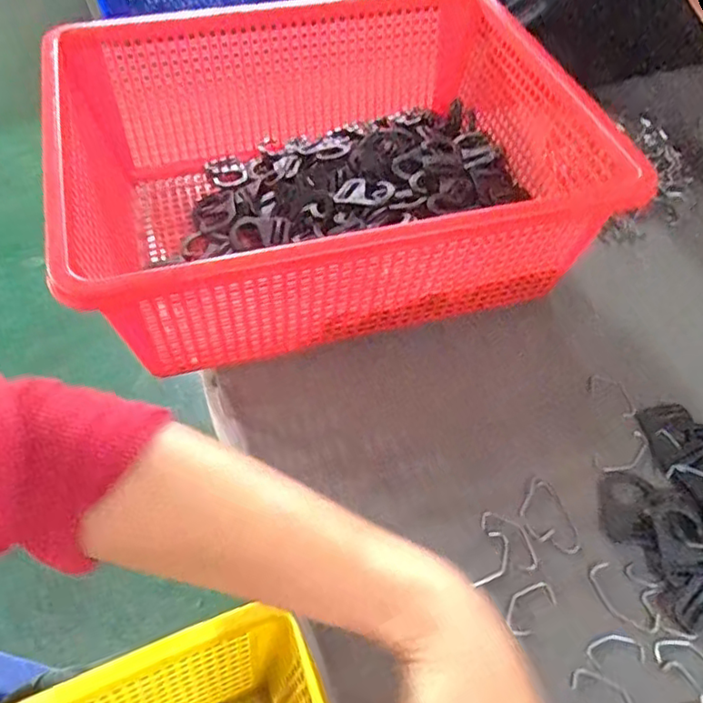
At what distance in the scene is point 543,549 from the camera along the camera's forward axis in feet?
1.26

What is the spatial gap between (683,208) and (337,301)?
38.5cm

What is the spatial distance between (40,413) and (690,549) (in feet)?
1.23

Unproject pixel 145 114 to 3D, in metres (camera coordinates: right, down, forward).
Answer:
(-0.198, -0.227, 0.599)

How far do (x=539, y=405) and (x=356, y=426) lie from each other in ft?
0.44

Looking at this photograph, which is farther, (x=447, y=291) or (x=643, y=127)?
(x=643, y=127)

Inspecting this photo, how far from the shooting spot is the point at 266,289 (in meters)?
0.39

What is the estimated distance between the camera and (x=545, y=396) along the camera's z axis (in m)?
0.46

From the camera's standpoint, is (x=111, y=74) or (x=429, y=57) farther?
(x=429, y=57)

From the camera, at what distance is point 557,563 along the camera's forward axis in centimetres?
38.0

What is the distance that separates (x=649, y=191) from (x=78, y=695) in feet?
1.50

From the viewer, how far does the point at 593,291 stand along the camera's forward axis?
524mm

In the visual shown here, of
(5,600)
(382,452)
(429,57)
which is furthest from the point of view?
(5,600)

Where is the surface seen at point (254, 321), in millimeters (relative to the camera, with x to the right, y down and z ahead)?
(-66, -20, 420)

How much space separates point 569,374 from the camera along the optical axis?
0.47 m

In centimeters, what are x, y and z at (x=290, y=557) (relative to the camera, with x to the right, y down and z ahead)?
(-2.5, 8.5, 25.4)

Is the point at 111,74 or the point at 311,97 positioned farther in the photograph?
the point at 311,97

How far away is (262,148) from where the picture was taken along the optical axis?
2.019ft

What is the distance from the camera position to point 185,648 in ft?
1.19

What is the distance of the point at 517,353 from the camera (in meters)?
0.48

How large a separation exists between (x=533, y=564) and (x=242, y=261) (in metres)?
0.25

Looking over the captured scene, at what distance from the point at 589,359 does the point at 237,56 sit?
41.7 cm

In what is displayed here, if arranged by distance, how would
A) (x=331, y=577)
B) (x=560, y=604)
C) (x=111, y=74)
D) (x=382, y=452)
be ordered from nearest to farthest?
(x=331, y=577), (x=560, y=604), (x=382, y=452), (x=111, y=74)
